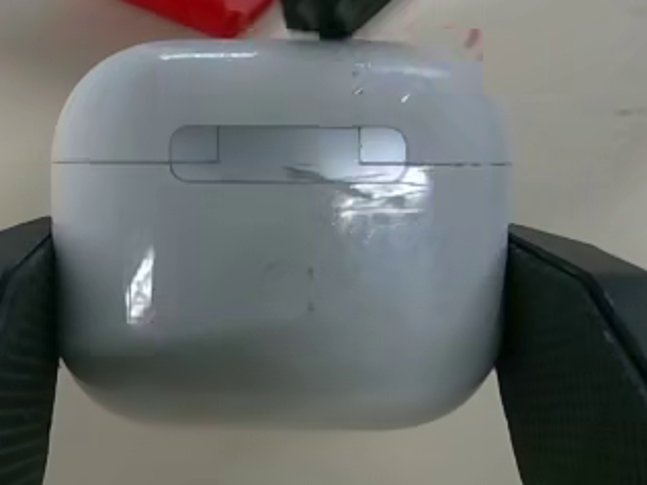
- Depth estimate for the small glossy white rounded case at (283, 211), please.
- Roughly 85 mm.
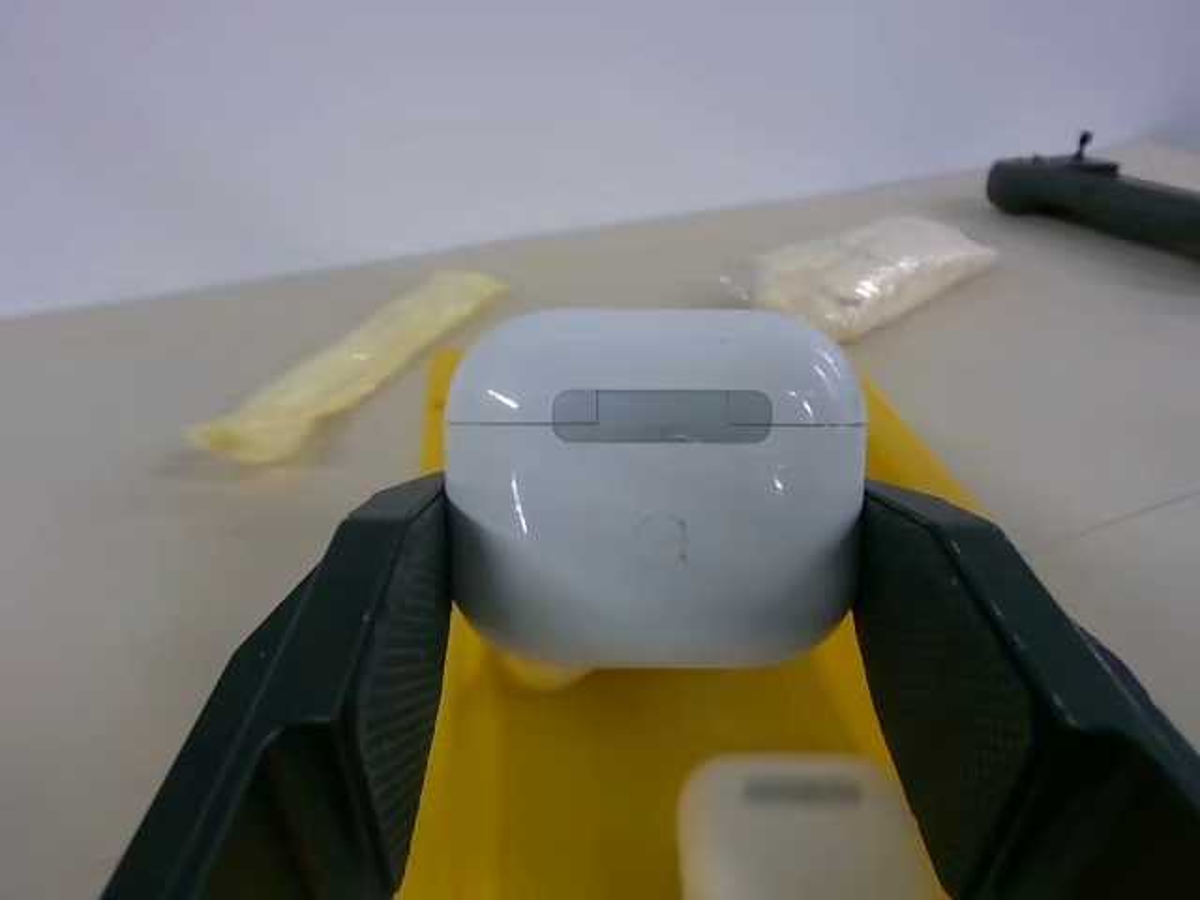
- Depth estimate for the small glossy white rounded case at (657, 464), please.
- Roughly 86 mm.
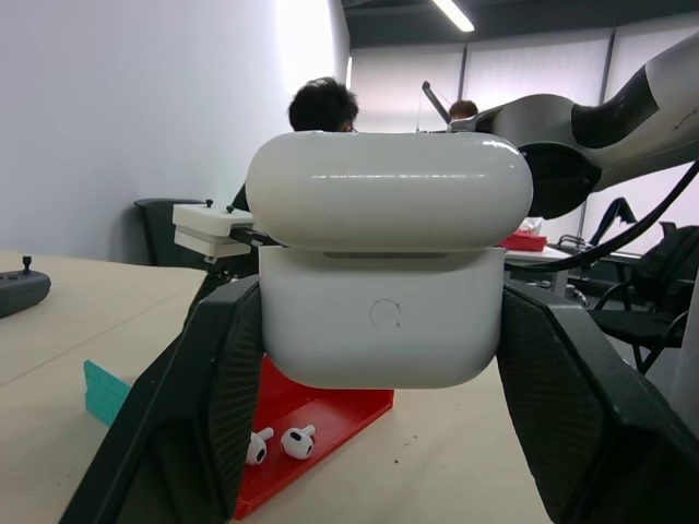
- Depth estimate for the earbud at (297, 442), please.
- Roughly 247 mm.
